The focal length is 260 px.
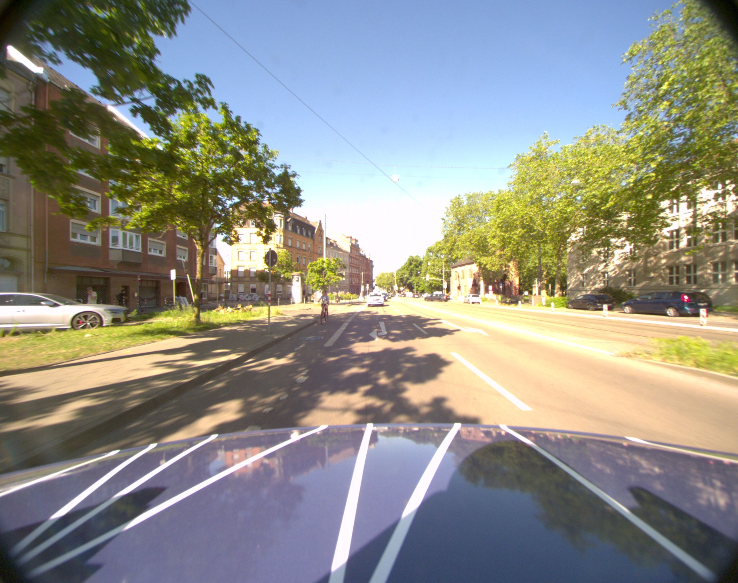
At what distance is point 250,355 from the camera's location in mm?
6665

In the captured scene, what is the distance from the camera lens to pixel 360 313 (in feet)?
66.6

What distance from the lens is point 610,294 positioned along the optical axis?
27545 millimetres

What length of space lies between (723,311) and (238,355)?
2971cm

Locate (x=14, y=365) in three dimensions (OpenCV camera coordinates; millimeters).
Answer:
(-7268, 1449, 5293)

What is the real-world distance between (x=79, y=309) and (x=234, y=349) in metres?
7.03

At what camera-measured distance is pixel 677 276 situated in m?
25.1

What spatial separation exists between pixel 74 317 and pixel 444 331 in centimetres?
1330

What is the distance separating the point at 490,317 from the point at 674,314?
11.7 meters

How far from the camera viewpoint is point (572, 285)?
125ft

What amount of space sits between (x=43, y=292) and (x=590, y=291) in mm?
54742

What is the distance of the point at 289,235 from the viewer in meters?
55.7

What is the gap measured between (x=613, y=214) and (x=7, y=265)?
145 feet

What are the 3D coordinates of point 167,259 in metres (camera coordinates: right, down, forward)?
(-22.19, -3.85, 28.36)

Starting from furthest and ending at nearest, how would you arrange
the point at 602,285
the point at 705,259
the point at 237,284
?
the point at 237,284
the point at 602,285
the point at 705,259

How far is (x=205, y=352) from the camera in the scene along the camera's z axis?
6778 millimetres

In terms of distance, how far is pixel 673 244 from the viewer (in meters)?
25.5

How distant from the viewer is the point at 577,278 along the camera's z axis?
3697 cm

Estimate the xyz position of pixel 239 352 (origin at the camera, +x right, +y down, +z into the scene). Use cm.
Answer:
(-348, 155, 689)

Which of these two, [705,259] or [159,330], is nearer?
[159,330]

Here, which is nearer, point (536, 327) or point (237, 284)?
point (536, 327)

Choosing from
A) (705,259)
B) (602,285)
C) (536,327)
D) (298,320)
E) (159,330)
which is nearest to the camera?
(159,330)

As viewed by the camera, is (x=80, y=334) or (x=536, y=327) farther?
(x=536, y=327)
